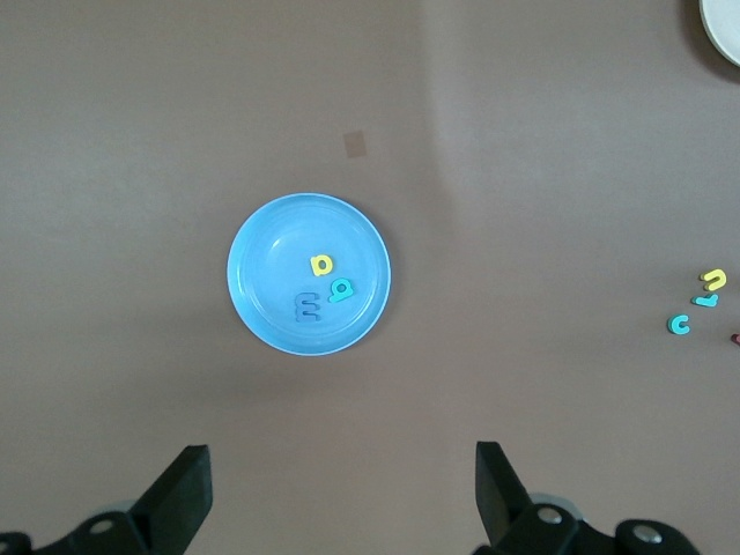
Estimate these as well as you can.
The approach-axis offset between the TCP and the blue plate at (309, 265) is 40 centimetres.
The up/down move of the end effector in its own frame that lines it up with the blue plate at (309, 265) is 5 centimetres up.
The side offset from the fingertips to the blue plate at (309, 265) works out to 7 centimetres left.
